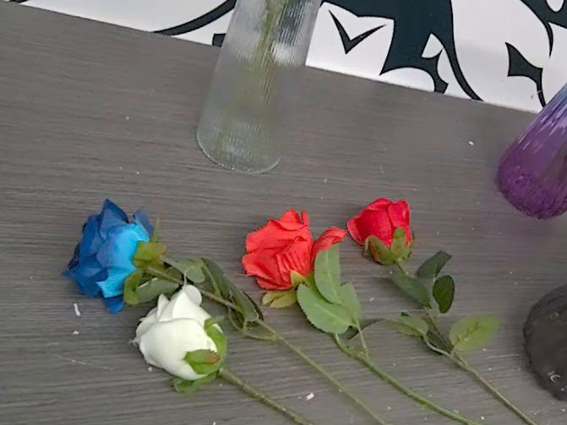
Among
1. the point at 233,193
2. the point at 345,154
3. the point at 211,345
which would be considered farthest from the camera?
the point at 345,154

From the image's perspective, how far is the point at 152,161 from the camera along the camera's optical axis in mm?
570

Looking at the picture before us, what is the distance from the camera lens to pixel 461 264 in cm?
58.7

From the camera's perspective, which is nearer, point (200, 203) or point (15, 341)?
point (15, 341)

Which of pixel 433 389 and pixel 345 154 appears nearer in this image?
pixel 433 389

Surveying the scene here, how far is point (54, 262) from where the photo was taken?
0.470 meters

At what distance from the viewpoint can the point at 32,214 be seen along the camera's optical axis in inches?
19.51

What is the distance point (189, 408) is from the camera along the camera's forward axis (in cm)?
41.7

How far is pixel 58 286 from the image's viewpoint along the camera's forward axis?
45.8 cm

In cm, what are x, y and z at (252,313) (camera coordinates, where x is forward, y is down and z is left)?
(45.2, 7.3, 1.9)

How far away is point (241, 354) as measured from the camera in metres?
0.455

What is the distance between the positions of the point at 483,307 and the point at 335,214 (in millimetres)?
177

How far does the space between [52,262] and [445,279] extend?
32.1 cm

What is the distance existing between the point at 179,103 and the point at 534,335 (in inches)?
16.96

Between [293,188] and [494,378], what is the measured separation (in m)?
0.266

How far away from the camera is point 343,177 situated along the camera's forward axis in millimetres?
634

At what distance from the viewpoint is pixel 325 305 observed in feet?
1.560

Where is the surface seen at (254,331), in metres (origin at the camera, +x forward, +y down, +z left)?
(0.469, 0.089, 0.018)

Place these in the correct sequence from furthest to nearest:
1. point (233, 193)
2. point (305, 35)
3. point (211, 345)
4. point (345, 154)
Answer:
point (345, 154) > point (233, 193) > point (305, 35) > point (211, 345)

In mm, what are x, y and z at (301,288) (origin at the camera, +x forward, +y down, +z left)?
(477, 58, -20)

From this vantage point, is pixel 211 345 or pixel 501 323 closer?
pixel 211 345

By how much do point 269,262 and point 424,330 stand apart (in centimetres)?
15.5
